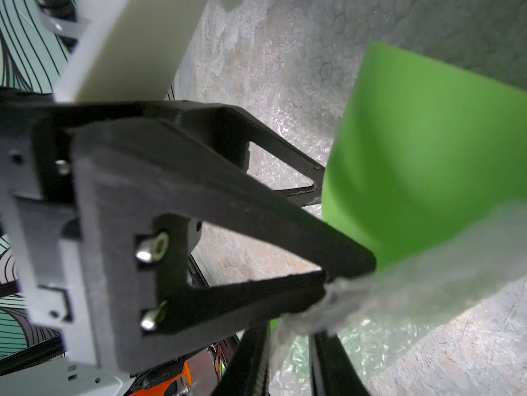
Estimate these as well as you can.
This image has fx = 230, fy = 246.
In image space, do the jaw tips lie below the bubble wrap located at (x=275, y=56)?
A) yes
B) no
A
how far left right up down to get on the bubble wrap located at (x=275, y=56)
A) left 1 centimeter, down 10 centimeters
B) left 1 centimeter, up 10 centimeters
B
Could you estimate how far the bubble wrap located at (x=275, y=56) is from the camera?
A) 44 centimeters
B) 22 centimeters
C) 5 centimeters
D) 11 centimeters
B
